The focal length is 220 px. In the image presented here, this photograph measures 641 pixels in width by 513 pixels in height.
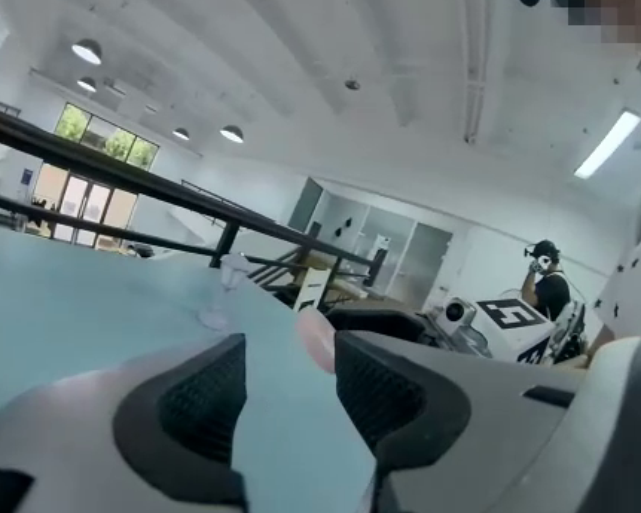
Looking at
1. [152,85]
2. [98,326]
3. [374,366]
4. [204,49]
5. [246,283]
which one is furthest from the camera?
[152,85]

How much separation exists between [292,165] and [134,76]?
4798mm

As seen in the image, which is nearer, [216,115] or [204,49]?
[204,49]

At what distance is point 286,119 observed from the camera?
491.8 centimetres

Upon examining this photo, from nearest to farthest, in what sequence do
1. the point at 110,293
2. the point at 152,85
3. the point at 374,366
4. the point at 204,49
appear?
1. the point at 374,366
2. the point at 110,293
3. the point at 204,49
4. the point at 152,85

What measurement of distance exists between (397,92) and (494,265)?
2857 millimetres

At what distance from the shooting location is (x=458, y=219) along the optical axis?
3200 millimetres

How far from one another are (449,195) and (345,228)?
2944mm

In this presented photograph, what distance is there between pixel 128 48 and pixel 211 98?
2.364 meters

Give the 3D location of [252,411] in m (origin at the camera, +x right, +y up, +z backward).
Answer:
(-0.101, -0.252, -0.320)

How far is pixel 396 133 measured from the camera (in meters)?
3.693

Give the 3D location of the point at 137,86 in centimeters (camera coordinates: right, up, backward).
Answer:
(-453.1, 417.2, -352.3)

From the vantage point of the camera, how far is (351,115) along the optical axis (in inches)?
162.37

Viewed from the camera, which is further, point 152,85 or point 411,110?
point 152,85

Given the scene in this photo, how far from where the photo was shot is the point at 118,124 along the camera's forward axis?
13.381ft

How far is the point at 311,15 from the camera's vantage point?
6.337ft

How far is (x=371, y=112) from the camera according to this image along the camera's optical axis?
12.533 feet

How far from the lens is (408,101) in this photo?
10.035 ft

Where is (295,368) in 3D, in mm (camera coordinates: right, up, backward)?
(-53, -260, -500)

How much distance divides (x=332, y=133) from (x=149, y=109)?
4884mm

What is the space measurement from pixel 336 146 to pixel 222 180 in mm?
3297

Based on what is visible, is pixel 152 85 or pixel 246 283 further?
pixel 152 85

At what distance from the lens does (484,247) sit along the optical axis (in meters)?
2.896
